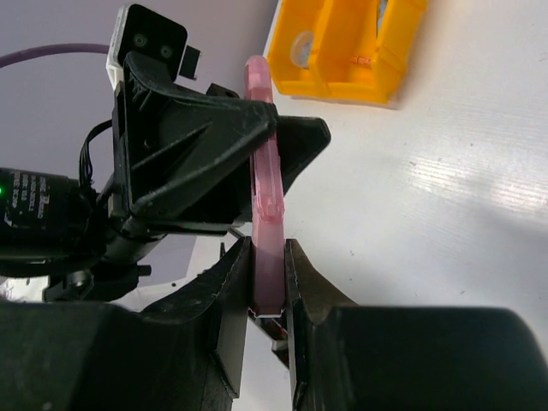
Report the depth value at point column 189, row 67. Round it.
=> It's roughly 25 cm from the lens.
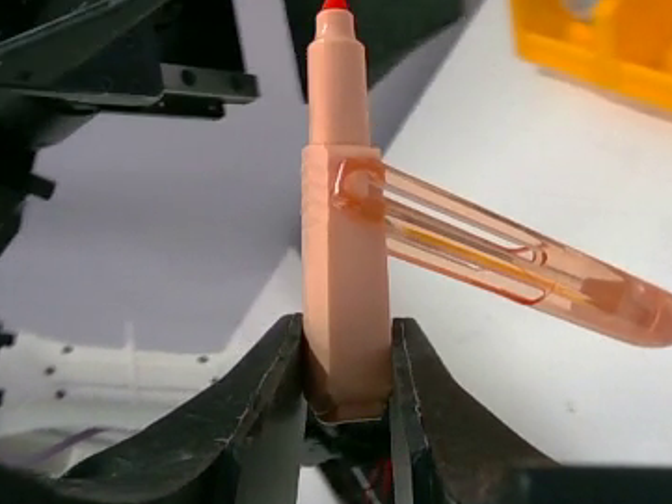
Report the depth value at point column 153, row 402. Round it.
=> It's roughly 55 cm from the lens.
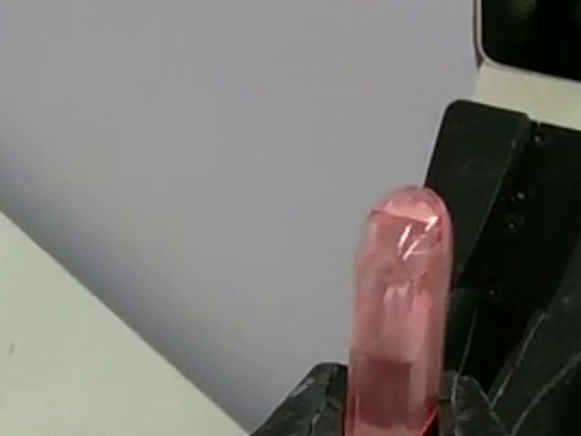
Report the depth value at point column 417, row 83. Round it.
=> It's roughly 73 cm from the lens.
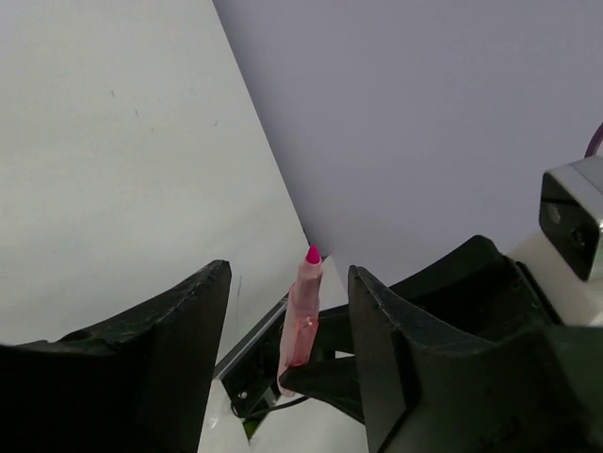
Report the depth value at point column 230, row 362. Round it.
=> It's roughly 55 cm from the lens.
